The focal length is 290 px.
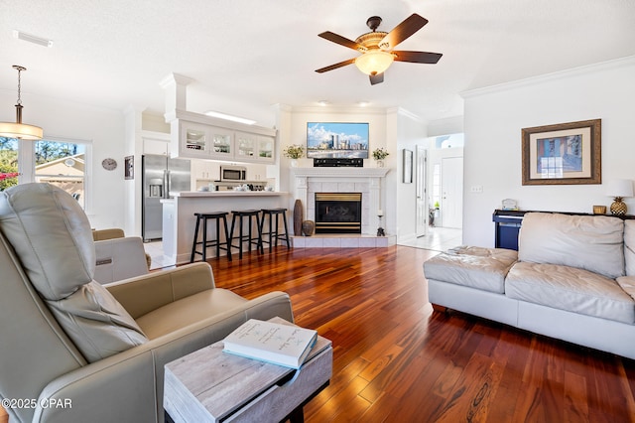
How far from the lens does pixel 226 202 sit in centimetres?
506

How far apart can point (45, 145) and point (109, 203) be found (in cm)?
139

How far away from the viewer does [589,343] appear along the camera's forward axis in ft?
6.33

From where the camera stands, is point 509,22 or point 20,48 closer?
point 509,22

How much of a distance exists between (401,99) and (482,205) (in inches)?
92.1

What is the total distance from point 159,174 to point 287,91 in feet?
10.7

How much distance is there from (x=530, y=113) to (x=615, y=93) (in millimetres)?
889

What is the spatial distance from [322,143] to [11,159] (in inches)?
212

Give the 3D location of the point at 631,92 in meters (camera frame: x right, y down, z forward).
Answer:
(3.93, -1.48, 3.62)

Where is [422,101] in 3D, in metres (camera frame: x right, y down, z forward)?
(1.95, -2.05, 5.41)

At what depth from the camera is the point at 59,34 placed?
3061 millimetres

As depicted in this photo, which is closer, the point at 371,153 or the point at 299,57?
the point at 299,57

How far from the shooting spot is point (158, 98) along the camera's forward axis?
5.20 metres

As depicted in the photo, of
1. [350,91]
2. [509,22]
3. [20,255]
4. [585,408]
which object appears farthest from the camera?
[350,91]

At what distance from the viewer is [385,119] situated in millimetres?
5965

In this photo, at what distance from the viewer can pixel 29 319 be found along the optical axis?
763 mm

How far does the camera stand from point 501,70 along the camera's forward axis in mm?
3984

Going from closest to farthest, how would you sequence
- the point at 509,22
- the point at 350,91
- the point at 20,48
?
1. the point at 509,22
2. the point at 20,48
3. the point at 350,91

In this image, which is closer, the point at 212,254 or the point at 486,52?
the point at 486,52

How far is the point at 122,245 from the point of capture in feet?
8.52

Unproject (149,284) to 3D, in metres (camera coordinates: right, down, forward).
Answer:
(-0.94, 0.41, 1.62)

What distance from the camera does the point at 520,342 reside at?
2131mm

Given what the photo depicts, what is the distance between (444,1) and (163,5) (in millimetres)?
2494
